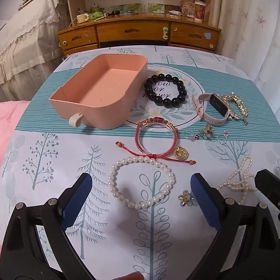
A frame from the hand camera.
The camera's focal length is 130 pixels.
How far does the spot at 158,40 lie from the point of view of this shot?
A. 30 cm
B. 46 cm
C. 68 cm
C. 68 cm
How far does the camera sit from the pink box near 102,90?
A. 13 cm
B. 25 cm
B. 25 cm
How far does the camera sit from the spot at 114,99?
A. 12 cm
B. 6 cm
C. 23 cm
C. 23 cm
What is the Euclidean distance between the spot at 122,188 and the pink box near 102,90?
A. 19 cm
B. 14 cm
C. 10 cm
A. 19 cm
